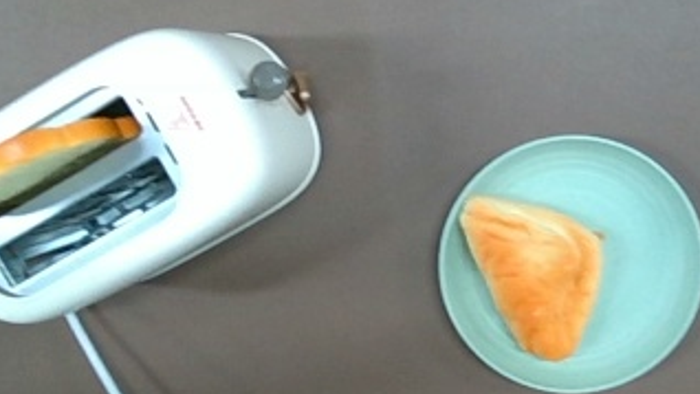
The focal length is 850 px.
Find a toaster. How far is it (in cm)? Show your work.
Location: (227, 148)
Opposite edges: (69, 69), (173, 266)
Size in pixels = √((173 - 69)² + (266 - 69)²) = 223 px
Real size ≈ 13.8 cm
Distance = focal length × real size / size in pixels = 850 × 13.8 / 223 = 52.6 cm
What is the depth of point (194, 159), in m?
0.509
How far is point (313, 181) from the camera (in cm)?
67.1
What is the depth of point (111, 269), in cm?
54.2
